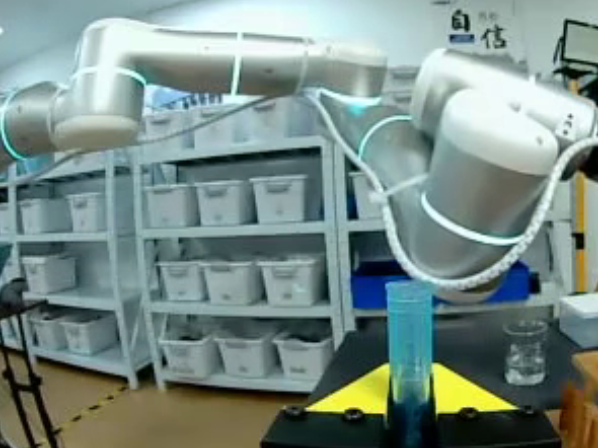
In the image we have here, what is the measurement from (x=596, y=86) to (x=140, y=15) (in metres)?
3.259

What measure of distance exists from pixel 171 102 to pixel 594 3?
2.995m

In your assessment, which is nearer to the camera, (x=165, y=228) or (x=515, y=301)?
(x=515, y=301)

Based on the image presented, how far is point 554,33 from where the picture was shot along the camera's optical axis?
215.4cm

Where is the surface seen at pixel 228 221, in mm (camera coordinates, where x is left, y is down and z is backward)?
(385, -10, -2292)

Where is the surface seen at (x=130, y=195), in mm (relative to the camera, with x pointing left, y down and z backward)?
(1166, -181, -2771)

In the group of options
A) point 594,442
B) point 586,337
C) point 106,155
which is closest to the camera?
point 594,442

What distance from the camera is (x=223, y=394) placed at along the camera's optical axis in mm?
2344

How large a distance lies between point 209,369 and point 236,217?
874mm

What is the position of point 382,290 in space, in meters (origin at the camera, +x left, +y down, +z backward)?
(-0.382, 0.314, -1.961)

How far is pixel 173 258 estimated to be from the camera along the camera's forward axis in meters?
2.879

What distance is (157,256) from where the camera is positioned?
290.6cm

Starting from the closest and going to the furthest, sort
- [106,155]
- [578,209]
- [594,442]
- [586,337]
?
[594,442] < [586,337] < [578,209] < [106,155]

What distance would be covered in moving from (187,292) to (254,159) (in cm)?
87.4

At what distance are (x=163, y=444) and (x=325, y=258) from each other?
50.27 inches

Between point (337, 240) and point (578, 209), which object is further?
point (337, 240)

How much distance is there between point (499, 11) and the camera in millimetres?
2254

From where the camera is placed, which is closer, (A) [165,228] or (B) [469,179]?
(B) [469,179]

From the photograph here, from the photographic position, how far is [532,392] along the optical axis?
480 millimetres

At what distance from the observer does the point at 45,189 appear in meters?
3.254

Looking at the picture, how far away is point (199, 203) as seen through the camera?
2.333 meters

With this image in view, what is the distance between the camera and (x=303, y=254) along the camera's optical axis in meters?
2.599

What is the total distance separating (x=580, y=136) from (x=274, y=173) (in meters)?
2.312
